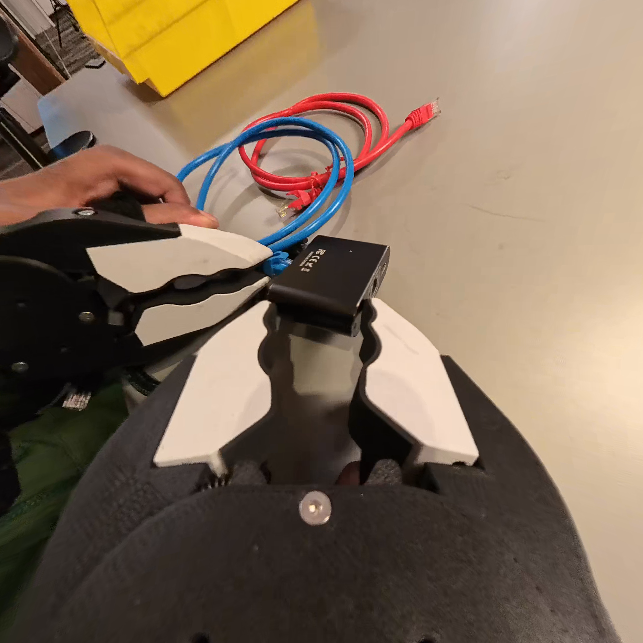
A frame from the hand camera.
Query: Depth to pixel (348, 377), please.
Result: 16.6 centimetres
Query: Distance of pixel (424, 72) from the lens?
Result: 26.3 centimetres
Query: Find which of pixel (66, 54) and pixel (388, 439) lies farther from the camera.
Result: pixel (66, 54)
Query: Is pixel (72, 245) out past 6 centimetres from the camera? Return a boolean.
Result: true
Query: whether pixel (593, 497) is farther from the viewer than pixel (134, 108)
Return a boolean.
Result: false
